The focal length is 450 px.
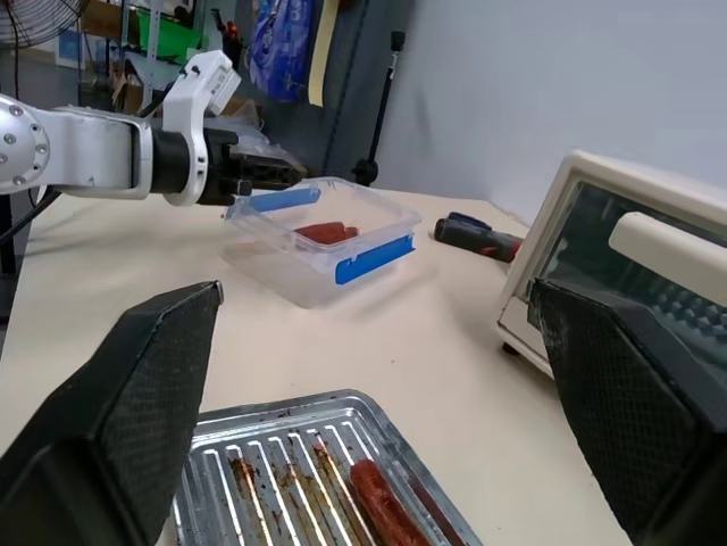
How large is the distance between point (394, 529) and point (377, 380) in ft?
0.463

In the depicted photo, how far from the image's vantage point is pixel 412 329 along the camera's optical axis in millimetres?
439

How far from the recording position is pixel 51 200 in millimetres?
339

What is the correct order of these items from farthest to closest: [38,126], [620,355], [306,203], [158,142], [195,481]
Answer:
[306,203]
[158,142]
[38,126]
[195,481]
[620,355]

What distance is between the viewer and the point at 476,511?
0.262m

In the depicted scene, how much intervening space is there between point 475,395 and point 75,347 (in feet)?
0.984

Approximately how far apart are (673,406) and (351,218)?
519 millimetres

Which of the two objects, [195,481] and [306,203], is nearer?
[195,481]

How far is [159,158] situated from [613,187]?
350 millimetres

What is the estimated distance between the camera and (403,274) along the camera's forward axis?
0.547 metres

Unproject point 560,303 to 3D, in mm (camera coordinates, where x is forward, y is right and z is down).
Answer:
(88, 40, 6)

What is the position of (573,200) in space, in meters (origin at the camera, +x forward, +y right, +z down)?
(0.366, 0.178, -0.059)

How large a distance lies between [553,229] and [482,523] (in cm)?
24.1

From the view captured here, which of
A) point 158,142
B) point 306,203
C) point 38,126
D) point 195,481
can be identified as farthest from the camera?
point 306,203

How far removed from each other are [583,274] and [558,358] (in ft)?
1.044

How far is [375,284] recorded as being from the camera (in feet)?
1.645

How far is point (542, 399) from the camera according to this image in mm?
386

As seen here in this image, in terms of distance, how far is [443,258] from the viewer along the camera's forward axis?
2.066ft

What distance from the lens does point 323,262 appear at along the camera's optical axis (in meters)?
0.386

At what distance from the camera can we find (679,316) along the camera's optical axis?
32.0 cm

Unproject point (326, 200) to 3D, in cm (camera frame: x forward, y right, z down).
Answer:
(56.1, -3.8, -9.0)

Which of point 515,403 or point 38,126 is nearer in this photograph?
point 38,126

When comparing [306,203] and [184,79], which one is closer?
[184,79]
